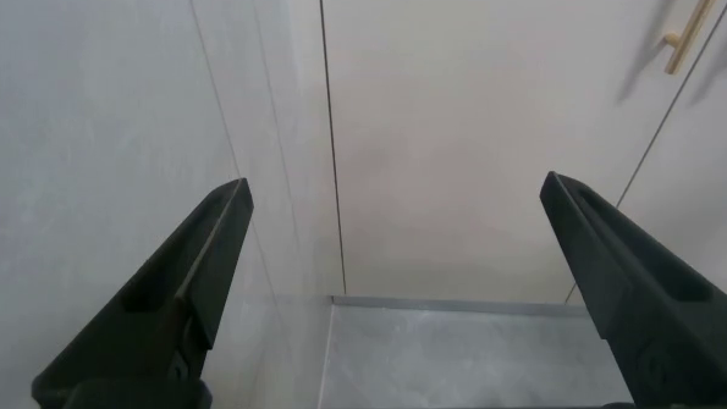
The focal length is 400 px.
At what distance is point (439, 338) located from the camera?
0.786 m

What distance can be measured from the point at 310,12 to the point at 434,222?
0.339 m

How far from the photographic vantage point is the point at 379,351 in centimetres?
77.0

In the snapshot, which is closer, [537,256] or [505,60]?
[505,60]

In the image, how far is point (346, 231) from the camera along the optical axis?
62.2 cm

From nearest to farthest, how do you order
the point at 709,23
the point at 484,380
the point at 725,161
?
1. the point at 709,23
2. the point at 725,161
3. the point at 484,380

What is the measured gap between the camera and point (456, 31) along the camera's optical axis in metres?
0.400

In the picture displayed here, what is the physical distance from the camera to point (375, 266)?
2.225 ft

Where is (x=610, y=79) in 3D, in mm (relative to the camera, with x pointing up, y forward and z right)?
(139, 435, 275)

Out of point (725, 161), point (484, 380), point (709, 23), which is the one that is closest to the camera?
point (709, 23)

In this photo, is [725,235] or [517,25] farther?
[725,235]

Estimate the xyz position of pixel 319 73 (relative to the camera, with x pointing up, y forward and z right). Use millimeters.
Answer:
(145, 439, -49)

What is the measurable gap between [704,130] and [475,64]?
310 millimetres

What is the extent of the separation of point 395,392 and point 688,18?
0.673 metres

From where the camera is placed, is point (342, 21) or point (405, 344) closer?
point (342, 21)

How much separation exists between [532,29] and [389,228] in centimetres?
33.0

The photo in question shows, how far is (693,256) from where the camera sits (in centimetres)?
63.6

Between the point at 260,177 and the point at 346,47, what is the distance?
0.177m

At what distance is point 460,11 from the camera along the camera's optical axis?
386 millimetres

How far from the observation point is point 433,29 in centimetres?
40.0

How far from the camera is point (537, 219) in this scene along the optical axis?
1.911ft

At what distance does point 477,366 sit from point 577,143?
1.516ft

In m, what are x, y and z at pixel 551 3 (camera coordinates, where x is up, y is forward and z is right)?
(0.195, 0.378, 0.182)
